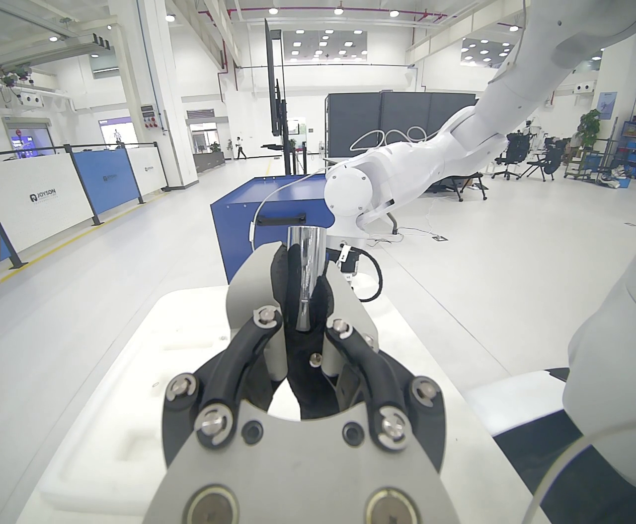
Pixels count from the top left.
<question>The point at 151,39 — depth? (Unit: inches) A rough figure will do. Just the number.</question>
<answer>153</answer>
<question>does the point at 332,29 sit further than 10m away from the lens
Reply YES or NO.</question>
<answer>NO</answer>
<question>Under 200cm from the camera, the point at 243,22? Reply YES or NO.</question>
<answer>NO</answer>
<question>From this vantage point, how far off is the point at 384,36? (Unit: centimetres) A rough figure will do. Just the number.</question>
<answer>568</answer>
